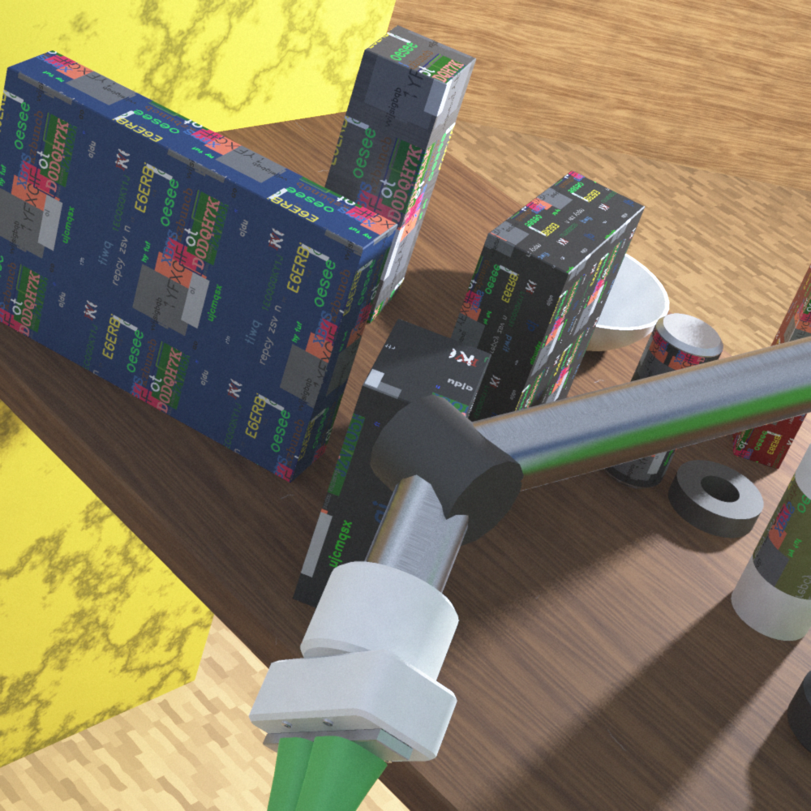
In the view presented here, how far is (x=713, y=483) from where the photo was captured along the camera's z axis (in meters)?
1.311

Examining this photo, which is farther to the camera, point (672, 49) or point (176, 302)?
point (672, 49)

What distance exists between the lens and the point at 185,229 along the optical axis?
1127 mm

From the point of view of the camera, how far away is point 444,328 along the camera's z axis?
1.411 metres

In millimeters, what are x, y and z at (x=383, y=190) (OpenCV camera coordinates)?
(-18, -169, 1322)

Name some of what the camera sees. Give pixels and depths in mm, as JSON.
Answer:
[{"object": "box", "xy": [181, 263], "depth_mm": 1140}]

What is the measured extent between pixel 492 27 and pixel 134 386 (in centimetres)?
281.3

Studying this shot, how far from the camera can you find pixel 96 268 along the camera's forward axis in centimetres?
117.5

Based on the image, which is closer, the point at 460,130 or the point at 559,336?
the point at 559,336

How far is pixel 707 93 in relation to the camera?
4035mm

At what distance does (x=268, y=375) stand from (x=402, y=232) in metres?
0.249

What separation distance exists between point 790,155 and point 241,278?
10.743ft

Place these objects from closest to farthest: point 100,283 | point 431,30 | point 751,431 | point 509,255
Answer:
point 509,255, point 100,283, point 751,431, point 431,30

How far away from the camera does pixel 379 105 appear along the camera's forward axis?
128.9 centimetres

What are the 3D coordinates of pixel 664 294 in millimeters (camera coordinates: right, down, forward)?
(226, -97, 1462)

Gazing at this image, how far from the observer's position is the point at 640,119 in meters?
4.052

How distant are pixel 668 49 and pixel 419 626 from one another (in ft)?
11.087

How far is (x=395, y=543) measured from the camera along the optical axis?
0.791 meters
